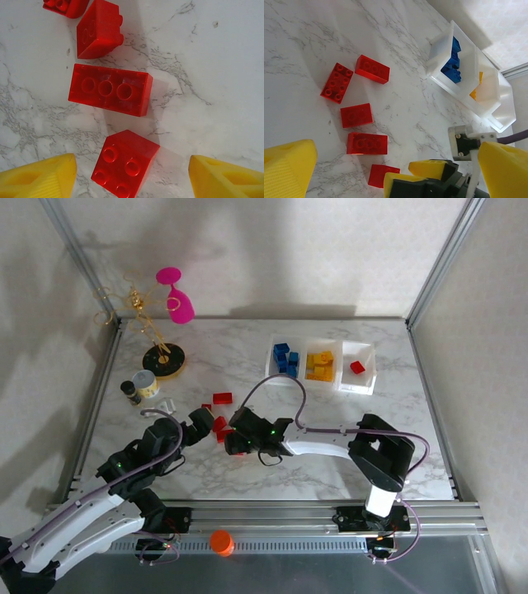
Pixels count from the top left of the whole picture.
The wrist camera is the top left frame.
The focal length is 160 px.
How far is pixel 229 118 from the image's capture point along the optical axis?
0.12 m

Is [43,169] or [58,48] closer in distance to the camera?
[43,169]

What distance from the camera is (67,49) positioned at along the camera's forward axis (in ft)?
0.54

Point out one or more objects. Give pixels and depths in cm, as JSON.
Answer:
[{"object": "square red lego", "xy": [124, 163], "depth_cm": 9.8}, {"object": "long red lego", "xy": [109, 89], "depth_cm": 12.7}]

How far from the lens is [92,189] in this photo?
14.9 centimetres

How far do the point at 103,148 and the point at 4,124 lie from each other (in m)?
0.16

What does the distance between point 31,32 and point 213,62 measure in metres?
0.19

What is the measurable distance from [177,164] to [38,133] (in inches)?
5.70

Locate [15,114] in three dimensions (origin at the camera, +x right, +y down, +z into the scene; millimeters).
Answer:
(-133, 17, 185)

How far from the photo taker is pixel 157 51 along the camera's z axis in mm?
135

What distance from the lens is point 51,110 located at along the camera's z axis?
6.64 inches

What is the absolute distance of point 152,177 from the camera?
0.13 meters

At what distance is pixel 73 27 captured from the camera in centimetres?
16.4

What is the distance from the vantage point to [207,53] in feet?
0.40

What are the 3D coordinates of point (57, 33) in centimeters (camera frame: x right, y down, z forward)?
(-7.9, -7.1, 17.0)

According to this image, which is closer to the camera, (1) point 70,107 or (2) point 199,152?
(2) point 199,152

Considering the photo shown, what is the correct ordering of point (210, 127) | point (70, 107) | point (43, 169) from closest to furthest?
point (43, 169)
point (210, 127)
point (70, 107)

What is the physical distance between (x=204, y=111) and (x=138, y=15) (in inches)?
3.85
